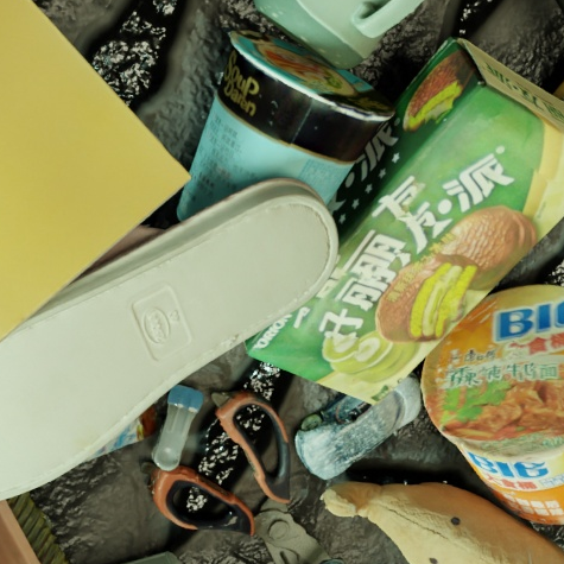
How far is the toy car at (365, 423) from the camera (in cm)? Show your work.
Edge pixels: (302, 463), (417, 379)
Real span ~ 10.4 cm
Span in pixels = sqrt((417 - 302)**2 + (463 - 379)**2) = 142 px
Focal length ~ 1090 px
Depth = focal length * real span / span in pixels = 1090 * 10.4 / 142 = 79.8 cm
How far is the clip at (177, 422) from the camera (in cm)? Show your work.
Edge pixels: (190, 387), (162, 470)
Real span ~ 5.9 cm
Span in pixels = sqrt((190 - 162)**2 + (470 - 387)**2) = 88 px
Depth = focal length * real span / span in pixels = 1090 * 5.9 / 88 = 73.1 cm
